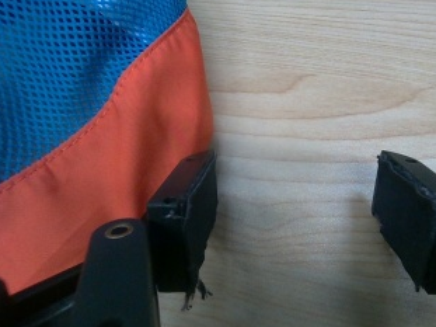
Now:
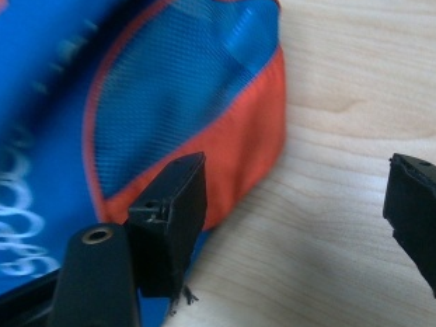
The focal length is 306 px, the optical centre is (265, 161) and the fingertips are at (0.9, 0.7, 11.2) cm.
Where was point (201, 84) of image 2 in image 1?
[58, 61]
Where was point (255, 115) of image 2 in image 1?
[156, 99]
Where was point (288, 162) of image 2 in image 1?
[225, 164]
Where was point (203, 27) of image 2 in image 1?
out of view
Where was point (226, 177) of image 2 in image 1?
[119, 194]
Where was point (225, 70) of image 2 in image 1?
[95, 40]
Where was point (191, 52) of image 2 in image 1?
[32, 12]
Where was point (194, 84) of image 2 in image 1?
[47, 63]
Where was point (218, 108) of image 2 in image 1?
[94, 96]
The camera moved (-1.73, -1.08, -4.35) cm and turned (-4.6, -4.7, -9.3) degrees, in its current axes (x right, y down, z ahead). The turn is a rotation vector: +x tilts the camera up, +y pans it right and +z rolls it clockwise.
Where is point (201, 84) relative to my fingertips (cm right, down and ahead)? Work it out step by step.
Match in image 1: (58, 61)
Lens distortion: small
Without the rotation = (58, 61) rotated by (4.6, 4.7, 9.3) degrees = (107, 9)
Parallax in x = 107 - 201 = -94 px
Pixels from centre = 107 - 265 = -158 px
Depth = (focal length * move right - pixels from centre * move ahead) / parallax = (306 * (-1.73) - (-158) * (-4.35)) / (-94) = (-529.38 - 687.3) / (-94) = -1216.68 / (-94) = 12.9 cm
Right of the camera = (x - centre x) * depth / focal length = (201 - 265) * 12.9 / 306 = -2.7 cm
Down from the camera = (y - centre y) * depth / focal length = (84 - 161) * 12.9 / 306 = -3.2 cm
Offset = (right, down, depth) - fingertips = (-2.7, -3.2, 12.9) - (0.9, 0.7, 11.2) = (-3.6, -3.9, 1.7) cm
Between the fingers? no
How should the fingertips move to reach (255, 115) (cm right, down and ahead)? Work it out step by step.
Match in image 1: (156, 99)
Lens distortion: small
Without the rotation = (156, 99) rotated by (4.6, 4.7, 9.3) degrees = (195, 60)
Parallax in x = 195 - 255 = -60 px
Pixels from centre = 195 - 265 = -70 px
Depth = (focal length * move right - pixels from centre * move ahead) / parallax = (306 * (-1.73) - (-70) * (-4.35)) / (-60) = (-529.38 - 304.5) / (-60) = -833.88 / (-60) = 13.9 cm
Right of the camera = (x - centre x) * depth / focal length = (255 - 265) * 13.9 / 306 = -0.5 cm
Down from the camera = (y - centre y) * depth / focal length = (115 - 161) * 13.9 / 306 = -2.1 cm
Offset = (right, down, depth) - fingertips = (-0.5, -2.1, 13.9) - (0.9, 0.7, 11.2) = (-1.4, -2.8, 2.7) cm
Between the fingers? no
